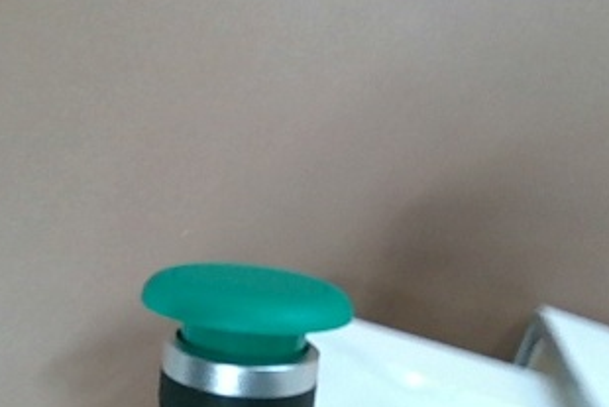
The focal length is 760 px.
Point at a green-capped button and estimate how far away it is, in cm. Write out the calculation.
Position in the image: (240, 311)
Edges: (158, 313), (352, 313)
Apparent size = 352 - 158 = 194 px
Actual size ≈ 3.6 cm
Distance = focal length × actual size / apparent size = 760 × 3.6 / 194 = 14.1 cm
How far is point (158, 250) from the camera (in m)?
0.502
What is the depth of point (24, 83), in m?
0.478
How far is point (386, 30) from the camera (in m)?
0.438
